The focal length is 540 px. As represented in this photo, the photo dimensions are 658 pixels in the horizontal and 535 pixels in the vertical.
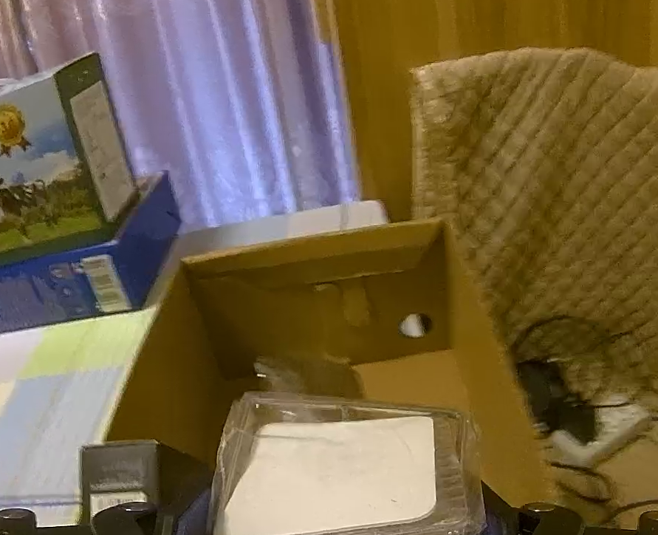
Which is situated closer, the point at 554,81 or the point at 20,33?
the point at 554,81

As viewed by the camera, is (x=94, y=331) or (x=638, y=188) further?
(x=638, y=188)

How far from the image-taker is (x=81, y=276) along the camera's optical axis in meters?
0.600

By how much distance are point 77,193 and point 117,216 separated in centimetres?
6.8

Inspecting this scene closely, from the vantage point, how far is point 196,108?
1522 millimetres

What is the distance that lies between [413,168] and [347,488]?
66.6 centimetres

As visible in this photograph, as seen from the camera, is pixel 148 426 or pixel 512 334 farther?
pixel 512 334

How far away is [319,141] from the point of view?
1546 millimetres

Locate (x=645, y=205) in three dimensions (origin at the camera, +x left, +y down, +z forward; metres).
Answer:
(-0.445, -0.102, 0.695)

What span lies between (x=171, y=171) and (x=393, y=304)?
51.51 inches

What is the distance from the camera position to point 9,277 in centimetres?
60.1

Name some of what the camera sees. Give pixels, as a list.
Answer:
- clear plastic packet (339, 472)
- open cardboard box (456, 310)

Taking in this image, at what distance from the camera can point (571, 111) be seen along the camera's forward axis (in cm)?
65.4

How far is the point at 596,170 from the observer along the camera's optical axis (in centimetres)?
68.2

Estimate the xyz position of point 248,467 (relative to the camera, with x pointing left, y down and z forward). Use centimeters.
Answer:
(1.9, 4.7, 12.5)

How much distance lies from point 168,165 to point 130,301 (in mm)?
1075

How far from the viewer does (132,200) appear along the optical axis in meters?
0.662

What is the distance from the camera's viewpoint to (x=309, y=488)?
0.382 ft
